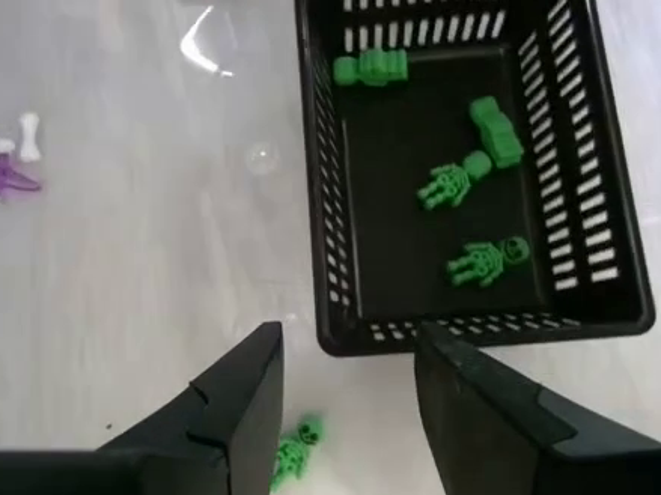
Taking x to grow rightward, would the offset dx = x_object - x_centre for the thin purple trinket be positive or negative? Negative.
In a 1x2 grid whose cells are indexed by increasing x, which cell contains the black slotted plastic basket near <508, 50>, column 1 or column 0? Column 1.
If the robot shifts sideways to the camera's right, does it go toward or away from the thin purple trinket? Away from.
